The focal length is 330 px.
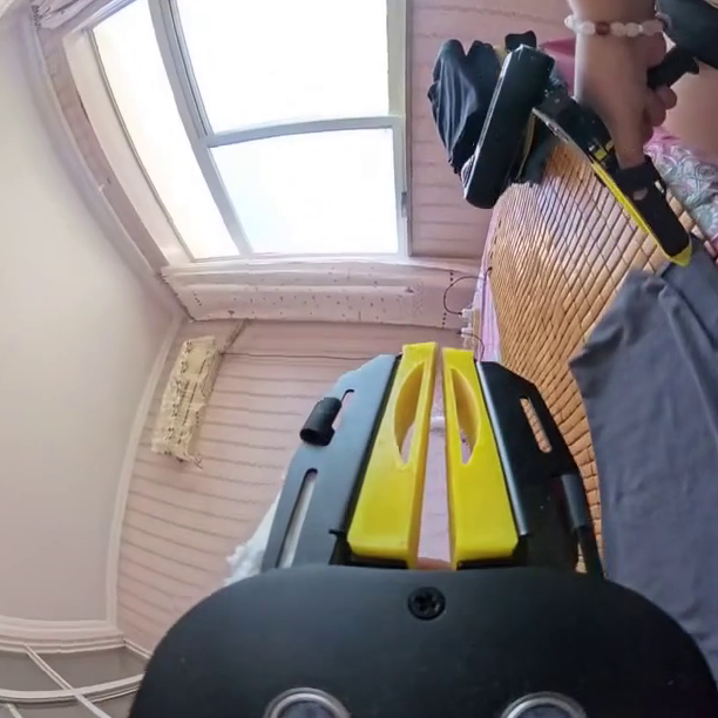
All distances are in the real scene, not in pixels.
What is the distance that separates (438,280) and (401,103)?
128.8 cm

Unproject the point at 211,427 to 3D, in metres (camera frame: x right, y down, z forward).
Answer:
(-1.255, 0.568, 2.688)

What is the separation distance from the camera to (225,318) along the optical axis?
3.146 meters

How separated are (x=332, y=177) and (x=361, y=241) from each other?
1.909ft

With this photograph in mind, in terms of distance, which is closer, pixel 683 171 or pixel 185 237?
pixel 683 171

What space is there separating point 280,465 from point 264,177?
2.108 meters

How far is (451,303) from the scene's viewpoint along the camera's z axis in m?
2.584

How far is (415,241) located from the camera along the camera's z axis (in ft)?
7.757

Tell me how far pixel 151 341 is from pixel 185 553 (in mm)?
1803

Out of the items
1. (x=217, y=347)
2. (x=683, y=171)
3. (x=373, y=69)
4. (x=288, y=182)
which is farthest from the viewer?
(x=217, y=347)

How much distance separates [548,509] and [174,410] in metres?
3.008

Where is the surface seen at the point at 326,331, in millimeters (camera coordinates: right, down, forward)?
(-298, -247, 3040)

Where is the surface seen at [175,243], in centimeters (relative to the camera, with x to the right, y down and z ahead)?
(-168.3, -97.9, 268.5)

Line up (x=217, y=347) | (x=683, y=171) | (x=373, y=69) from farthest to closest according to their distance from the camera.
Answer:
(x=217, y=347), (x=373, y=69), (x=683, y=171)

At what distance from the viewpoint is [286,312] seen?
2994 millimetres

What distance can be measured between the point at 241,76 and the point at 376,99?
33.16 inches

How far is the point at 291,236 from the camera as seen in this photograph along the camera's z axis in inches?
102.99

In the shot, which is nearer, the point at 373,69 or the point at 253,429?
the point at 373,69

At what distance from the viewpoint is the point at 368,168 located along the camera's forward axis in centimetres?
201.2

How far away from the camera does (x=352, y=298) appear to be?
107.61 inches

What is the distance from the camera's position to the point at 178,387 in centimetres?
266.7

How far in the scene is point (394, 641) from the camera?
0.139 ft
